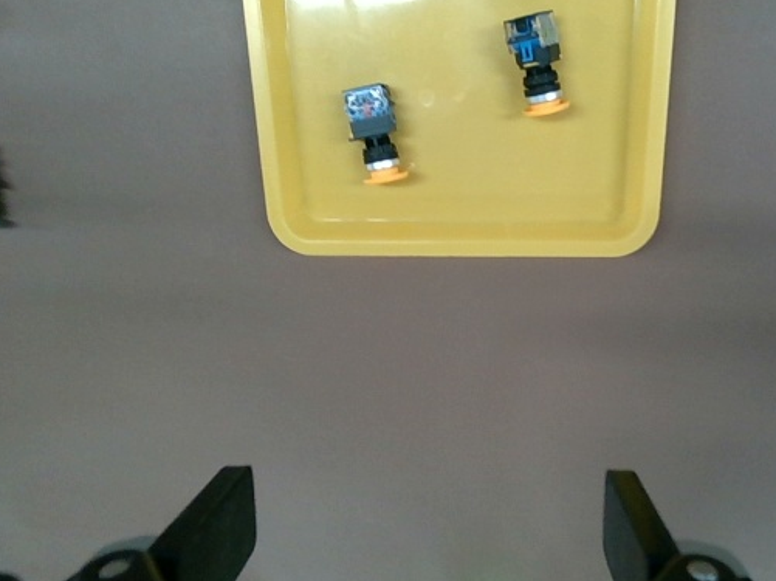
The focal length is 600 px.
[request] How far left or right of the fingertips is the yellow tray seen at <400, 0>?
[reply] left: 4.6 cm
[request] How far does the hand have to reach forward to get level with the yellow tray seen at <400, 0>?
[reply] around 35.2 cm
